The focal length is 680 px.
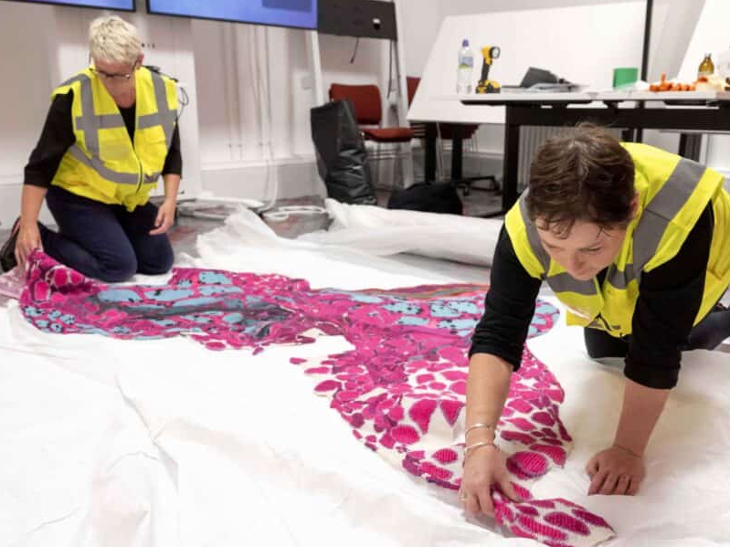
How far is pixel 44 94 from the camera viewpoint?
3.48 metres

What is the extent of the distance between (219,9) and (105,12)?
61 centimetres

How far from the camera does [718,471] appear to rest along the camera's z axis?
3.50 feet

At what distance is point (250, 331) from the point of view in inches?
68.1

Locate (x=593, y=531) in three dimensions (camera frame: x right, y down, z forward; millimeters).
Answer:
(316, 358, 927)

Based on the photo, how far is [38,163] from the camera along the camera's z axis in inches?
83.1

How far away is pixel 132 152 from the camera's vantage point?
2240 millimetres

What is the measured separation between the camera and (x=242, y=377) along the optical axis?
1.46 metres

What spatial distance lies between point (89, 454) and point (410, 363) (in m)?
0.65

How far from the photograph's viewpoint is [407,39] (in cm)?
542

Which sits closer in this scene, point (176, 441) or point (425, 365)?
point (176, 441)

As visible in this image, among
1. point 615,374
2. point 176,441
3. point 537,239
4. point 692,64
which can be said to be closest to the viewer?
point 537,239

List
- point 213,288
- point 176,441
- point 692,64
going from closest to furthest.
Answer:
point 176,441, point 213,288, point 692,64

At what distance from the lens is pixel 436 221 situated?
276 cm

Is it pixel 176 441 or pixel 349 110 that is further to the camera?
pixel 349 110

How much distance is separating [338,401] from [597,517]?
21.3 inches

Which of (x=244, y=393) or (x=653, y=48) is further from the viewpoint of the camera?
(x=653, y=48)

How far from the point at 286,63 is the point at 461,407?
3810 mm

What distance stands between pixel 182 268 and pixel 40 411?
1085 millimetres

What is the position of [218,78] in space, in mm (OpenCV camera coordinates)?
(-902, -1210, 4244)

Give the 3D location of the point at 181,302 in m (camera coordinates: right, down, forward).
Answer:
(-0.52, 0.08, 1.97)

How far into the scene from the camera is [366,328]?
5.67ft

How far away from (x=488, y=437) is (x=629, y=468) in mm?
252
